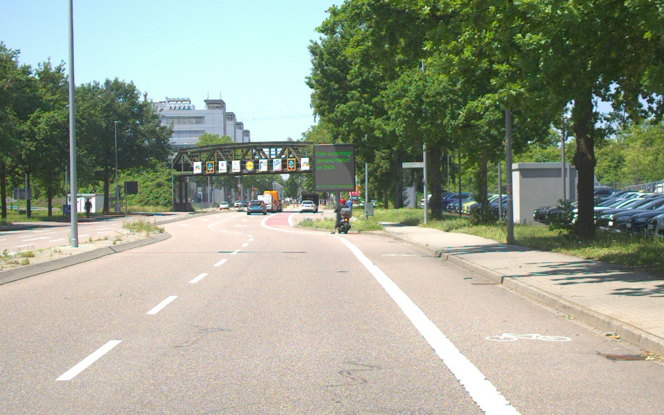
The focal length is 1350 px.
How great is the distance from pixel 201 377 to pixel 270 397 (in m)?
1.15

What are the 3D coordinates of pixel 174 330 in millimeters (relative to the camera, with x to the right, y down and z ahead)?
(-1758, 1365, 15055)

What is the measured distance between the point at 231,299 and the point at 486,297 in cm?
385

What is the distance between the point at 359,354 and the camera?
43.0ft

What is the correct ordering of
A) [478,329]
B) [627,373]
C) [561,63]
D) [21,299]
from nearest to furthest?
[627,373], [478,329], [21,299], [561,63]

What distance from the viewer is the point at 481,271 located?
1073 inches

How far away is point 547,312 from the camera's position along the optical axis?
710 inches

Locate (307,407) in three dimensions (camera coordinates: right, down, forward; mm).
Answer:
(-176, 1456, 9878)

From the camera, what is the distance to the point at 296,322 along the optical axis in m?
16.3

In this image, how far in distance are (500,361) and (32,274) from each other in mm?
13141

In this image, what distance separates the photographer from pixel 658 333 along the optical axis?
14102 millimetres

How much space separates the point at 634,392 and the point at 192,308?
8366 mm

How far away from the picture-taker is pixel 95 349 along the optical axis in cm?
1319

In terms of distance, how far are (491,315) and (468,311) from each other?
2.17 ft

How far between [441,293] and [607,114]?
11.6 metres

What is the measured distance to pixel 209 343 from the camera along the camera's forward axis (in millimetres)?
13934

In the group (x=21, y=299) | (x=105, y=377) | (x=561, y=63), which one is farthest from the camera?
(x=561, y=63)

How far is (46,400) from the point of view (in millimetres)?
10070

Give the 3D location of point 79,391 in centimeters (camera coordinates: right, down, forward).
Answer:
(-197, 143, 1052)

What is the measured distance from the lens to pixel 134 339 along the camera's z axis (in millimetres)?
14119

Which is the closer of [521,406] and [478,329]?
[521,406]

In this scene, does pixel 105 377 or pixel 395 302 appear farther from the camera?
pixel 395 302
